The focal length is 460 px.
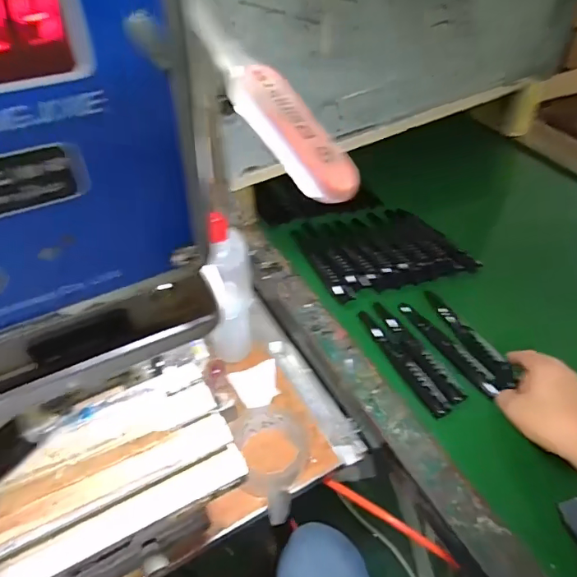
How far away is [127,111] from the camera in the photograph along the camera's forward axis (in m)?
0.122

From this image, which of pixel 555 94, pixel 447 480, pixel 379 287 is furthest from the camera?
pixel 555 94

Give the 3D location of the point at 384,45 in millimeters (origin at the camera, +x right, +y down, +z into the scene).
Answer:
(148, -375, 714)

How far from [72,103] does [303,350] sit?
1.915 feet

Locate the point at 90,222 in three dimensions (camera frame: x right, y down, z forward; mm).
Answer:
(-60, -20, 140)

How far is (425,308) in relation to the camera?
666 millimetres

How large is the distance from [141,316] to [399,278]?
0.548m

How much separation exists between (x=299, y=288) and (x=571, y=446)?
383mm

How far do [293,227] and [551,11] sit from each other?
22.78 inches

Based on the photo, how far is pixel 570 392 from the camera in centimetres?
48.3

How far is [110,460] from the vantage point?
35.4 centimetres

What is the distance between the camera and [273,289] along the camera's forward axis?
0.703 meters

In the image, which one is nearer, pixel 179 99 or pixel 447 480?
pixel 179 99

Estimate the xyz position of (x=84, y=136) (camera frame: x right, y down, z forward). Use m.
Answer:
(-0.053, -0.039, 0.120)

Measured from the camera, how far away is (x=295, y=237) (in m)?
0.765

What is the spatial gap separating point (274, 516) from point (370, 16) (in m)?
0.675

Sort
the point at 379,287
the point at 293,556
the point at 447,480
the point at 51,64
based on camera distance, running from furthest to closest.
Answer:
the point at 379,287, the point at 293,556, the point at 447,480, the point at 51,64

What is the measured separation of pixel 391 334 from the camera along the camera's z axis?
63.9cm

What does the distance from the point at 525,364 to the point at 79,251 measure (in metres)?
0.529

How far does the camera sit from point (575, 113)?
63.54 inches

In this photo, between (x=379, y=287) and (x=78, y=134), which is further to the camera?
(x=379, y=287)

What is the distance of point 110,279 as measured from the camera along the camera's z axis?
0.158 meters

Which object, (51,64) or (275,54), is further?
(275,54)
